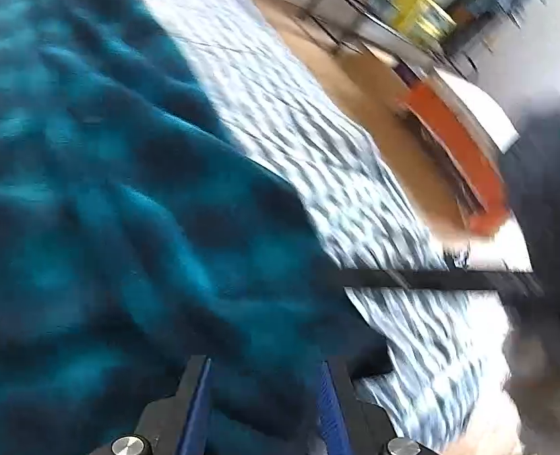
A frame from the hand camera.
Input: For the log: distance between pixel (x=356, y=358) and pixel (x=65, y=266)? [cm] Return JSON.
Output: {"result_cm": 17.9}
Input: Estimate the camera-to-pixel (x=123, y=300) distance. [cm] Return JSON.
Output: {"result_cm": 20.0}
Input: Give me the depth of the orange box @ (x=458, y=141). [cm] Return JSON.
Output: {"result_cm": 170.5}
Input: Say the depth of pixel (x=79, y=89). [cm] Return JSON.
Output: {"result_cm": 25.7}
